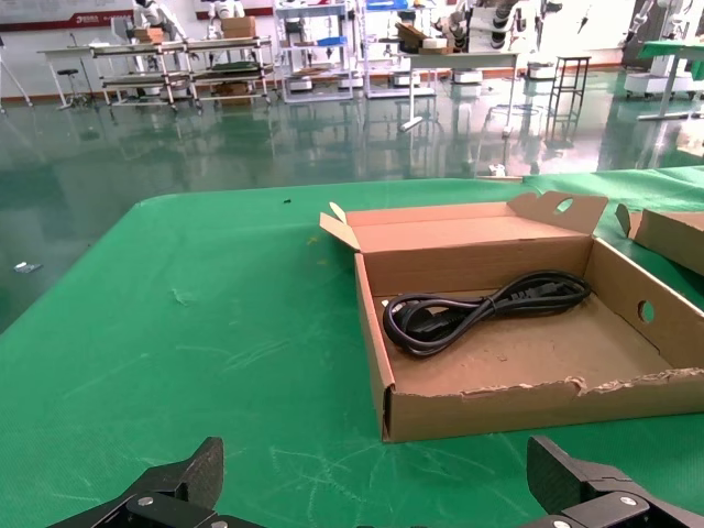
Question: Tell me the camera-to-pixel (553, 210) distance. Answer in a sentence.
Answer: The depth of pixel (553, 210) is 53 cm.

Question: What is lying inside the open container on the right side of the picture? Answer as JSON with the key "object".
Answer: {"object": "coiled black cable"}

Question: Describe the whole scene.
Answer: An open cardboard box holding a coiled black cable sits on a green surface, with part of another cardboard piece at the right edge and dark gripper fingers at the bottom. Behind it is a large room with a shiny green floor, where tables, shelves, a stool and robot arms can be seen.

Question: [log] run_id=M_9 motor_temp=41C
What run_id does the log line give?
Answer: The run_id is M_9.

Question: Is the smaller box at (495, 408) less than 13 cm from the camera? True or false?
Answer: False

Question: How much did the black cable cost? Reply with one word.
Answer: Unknown

